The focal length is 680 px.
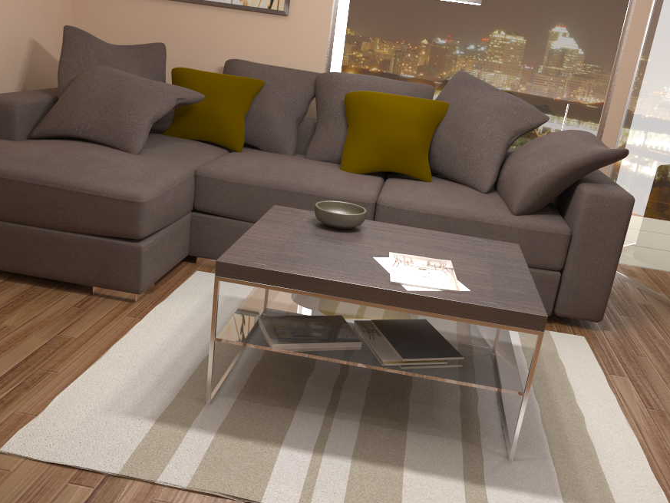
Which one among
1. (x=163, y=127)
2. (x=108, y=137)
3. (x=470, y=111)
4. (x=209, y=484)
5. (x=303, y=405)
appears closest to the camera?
(x=209, y=484)

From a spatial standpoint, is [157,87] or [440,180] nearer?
[157,87]

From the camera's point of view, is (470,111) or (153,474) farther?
(470,111)

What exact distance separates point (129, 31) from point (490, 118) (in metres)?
2.73

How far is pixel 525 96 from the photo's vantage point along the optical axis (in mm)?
4744

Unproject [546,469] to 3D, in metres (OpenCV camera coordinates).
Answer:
(0.73, 0.75, 2.32)

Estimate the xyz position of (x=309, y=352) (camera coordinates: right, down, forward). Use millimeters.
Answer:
(-88, 352, 2378)

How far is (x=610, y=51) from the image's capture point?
4583 millimetres

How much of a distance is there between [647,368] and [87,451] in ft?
8.36

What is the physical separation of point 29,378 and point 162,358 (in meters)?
0.49

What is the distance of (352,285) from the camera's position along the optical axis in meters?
2.25

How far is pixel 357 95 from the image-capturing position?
4.12 meters

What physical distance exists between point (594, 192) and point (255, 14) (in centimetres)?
271

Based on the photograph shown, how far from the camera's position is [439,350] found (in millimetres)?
2476

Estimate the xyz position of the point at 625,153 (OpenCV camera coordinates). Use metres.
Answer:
(1.47, -0.50, 3.43)

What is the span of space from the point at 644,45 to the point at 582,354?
2.37 meters

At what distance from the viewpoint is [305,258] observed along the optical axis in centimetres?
244

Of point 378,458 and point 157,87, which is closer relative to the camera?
point 378,458

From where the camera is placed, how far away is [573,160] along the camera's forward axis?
3465 mm

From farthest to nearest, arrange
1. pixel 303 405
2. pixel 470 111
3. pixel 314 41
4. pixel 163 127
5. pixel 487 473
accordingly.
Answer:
pixel 314 41
pixel 163 127
pixel 470 111
pixel 303 405
pixel 487 473

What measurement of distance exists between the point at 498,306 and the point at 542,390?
872 millimetres

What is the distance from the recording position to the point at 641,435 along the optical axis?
2.65 m

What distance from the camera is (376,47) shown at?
4799mm
